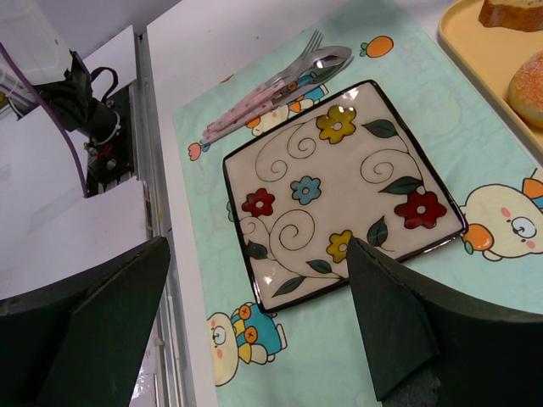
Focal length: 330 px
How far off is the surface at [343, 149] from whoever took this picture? Around 373 millimetres
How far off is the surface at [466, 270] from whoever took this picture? Around 285 millimetres
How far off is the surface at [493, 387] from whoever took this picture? Around 57 millimetres
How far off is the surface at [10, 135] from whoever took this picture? Around 791 millimetres
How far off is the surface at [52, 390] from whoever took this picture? Around 72 millimetres
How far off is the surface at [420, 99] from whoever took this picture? Around 364 millimetres
